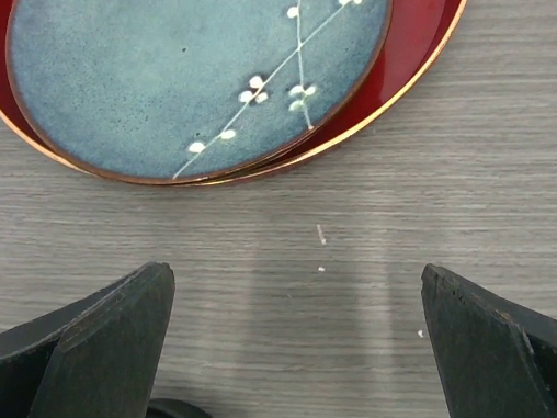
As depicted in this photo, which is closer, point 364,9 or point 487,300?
point 487,300

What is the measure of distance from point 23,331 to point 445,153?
0.646 ft

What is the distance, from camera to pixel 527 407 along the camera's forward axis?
0.08 metres

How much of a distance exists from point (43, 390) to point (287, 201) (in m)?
0.16

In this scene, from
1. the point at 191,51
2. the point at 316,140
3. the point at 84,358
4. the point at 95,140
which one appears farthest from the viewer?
the point at 191,51

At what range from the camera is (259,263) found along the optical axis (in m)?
0.22

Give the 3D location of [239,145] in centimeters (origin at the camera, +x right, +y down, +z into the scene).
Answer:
(-1.8, -3.1, 21.1)

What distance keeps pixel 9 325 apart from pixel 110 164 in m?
0.10

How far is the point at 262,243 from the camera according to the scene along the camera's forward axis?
222 millimetres

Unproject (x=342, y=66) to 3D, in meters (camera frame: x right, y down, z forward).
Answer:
(0.032, -0.071, 0.215)

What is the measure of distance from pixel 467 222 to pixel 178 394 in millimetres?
163

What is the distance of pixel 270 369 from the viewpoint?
0.20 metres

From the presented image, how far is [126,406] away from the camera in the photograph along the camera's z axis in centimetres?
11.1

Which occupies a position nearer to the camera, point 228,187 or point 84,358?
point 84,358

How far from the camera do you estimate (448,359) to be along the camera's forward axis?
0.393 ft

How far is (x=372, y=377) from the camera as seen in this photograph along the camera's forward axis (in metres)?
0.19

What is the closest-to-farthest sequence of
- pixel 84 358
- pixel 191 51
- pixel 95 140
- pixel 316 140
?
pixel 84 358, pixel 316 140, pixel 95 140, pixel 191 51

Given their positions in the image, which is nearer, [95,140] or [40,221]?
[95,140]

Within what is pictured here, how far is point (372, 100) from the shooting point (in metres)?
0.21

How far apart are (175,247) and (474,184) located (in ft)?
0.51

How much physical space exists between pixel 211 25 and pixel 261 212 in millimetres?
113

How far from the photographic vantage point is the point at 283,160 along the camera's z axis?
205mm

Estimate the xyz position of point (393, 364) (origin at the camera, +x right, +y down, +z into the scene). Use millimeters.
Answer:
(53, 71, 192)
